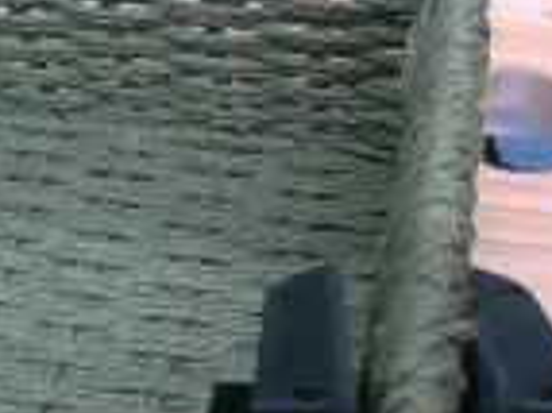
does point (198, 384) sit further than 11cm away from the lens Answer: Yep.
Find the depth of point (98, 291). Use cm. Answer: About 22.2cm.
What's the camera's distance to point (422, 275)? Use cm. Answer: About 8.6cm.
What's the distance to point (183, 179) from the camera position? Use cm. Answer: About 24.6cm.
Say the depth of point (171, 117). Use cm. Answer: About 25.6cm.
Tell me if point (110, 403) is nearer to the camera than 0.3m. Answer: Yep.
